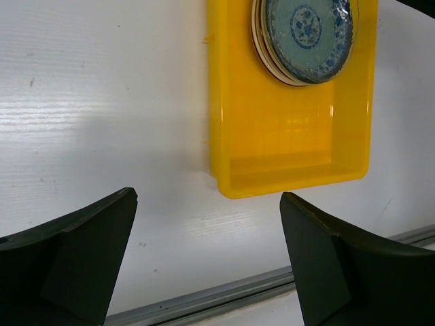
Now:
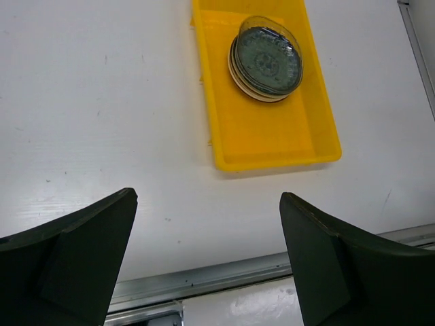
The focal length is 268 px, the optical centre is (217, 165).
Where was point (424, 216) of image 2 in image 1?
[412, 222]
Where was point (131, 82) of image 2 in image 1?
[92, 29]
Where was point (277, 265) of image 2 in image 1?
[264, 283]
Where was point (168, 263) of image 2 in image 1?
[140, 295]
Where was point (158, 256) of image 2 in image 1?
[128, 288]
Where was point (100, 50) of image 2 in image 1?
out of view
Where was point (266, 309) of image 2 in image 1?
out of view
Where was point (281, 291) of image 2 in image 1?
[264, 310]
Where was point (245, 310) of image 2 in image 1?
out of view
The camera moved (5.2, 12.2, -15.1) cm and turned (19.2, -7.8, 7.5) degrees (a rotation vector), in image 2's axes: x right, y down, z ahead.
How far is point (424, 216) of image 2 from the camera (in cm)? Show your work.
Same point in image 1: (412, 222)
Lens distortion: small
With the camera's turn undone = (412, 222) rotated by (-19.2, 7.8, -7.5) degrees = (522, 305)
Parallax in x = 522 - 424 = 98 px
Pixels from centre = 522 - 217 = 305 px
Depth = (focal length * move right - pixels from centre * move ahead) / parallax = (268 * 5.2 - 305 * (-15.1)) / 98 = (1393.6 - (-4605.5)) / 98 = 5999.1 / 98 = 61.2 cm
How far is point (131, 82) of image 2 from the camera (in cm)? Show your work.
Same point in image 1: (92, 29)
Lens distortion: small
With the camera's turn undone = (92, 29) rotated by (-19.2, 7.8, -7.5) degrees = (134, 145)
Parallax in y = 145 - 82 = 63 px
Pixels from centre = 145 - 165 = -20 px
Depth = (focal length * move down - pixels from centre * move ahead) / parallax = (268 * 12.2 - (-20) * (-15.1)) / 63 = (3269.6 - 302) / 63 = 2967.6 / 63 = 47.1 cm
